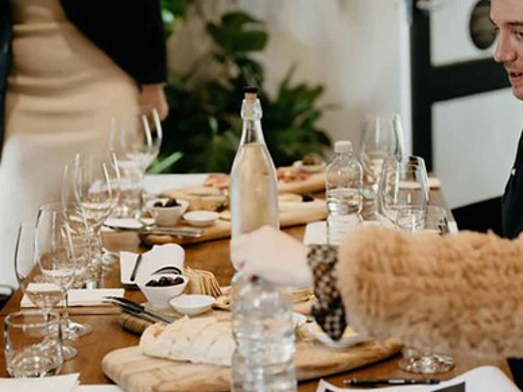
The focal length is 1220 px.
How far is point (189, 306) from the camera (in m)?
1.90
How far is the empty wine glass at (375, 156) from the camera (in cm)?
256.4
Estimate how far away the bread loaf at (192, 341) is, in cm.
169.6
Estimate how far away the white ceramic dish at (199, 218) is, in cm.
251.0
